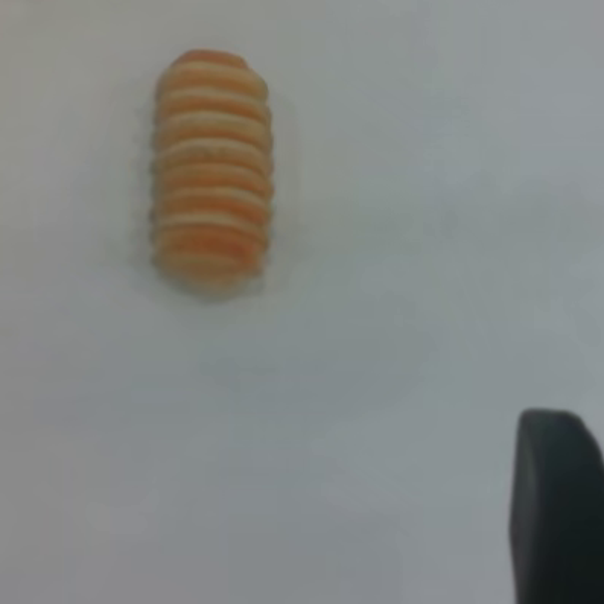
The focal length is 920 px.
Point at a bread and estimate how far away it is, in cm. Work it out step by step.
Pixel: (212, 140)
Opposite edges: (153, 169), (270, 171)
Apparent size = √((270 - 153)² + (171 - 169)²) = 117 px
Physical size ≈ 6.0 cm
Depth = focal length × physical size / apparent size = 920 × 6.0 / 117 = 47.2 cm
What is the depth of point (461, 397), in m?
0.45
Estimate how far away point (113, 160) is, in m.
0.52
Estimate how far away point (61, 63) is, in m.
0.55
